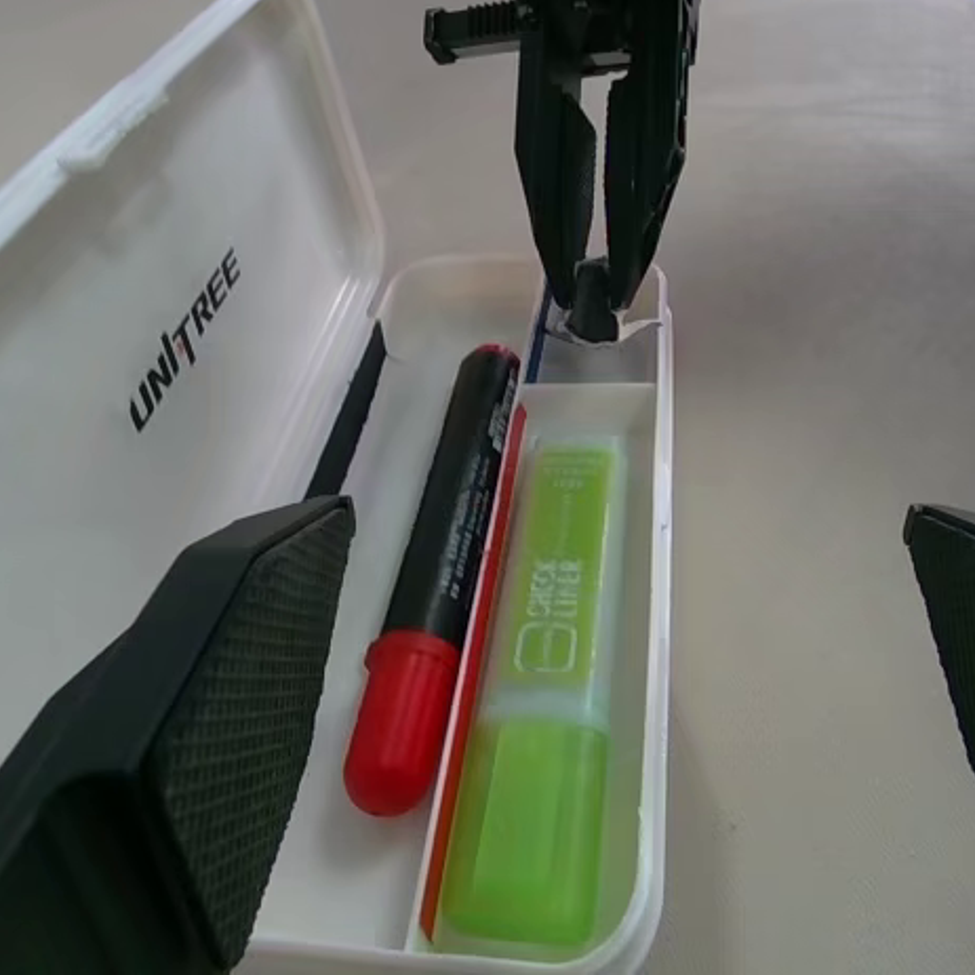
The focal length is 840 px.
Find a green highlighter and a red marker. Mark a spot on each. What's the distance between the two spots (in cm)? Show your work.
Green highlighter: at (523, 858), depth ≈ 13.1 cm
Red marker: at (392, 763), depth ≈ 13.8 cm
Difference across the image ≈ 2.5 cm
Depth difference = 13.8 − 13.1 = 0.7 cm
Distance = √(difference across the image² + depth difference²) = √(2.5² + 0.7²) = 2.6 cm
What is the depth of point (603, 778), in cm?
14.5
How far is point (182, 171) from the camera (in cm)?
15.3
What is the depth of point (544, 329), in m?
0.225
